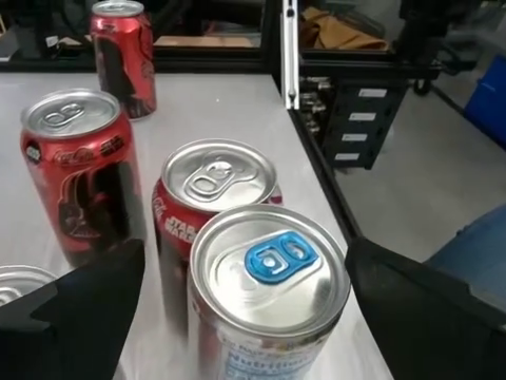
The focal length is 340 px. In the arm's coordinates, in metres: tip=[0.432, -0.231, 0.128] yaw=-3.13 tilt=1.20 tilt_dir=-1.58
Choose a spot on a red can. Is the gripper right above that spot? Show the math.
Red can: pixel (120, 24)
Going straight down, the gripper lands at: (245, 252)
Offset right in the picture ≈ -0.105 m
Offset up in the picture ≈ 0.303 m
Picture right, in the arm's axes = (cos(yaw), sin(yaw)) = (cos(-3.13), sin(-3.13)) = (-1.000, -0.012)
Picture up, in the arm's axes = (-sin(yaw), cos(yaw)) = (0.012, -1.000)
Move = offset right × picture right + offset up × picture up = -0.105 × (-1.000, -0.012) + 0.303 × (0.012, -1.000) = (0.109, -0.302) m
New position = tip + move = (0.432, -0.231) + (0.109, -0.302) = (0.541, -0.533) m
Length of the move = √(0.109² + (-0.302)²) = 0.321 m
Lined up (within 0.02 m)? 0.321 ≥ 0.02, so no
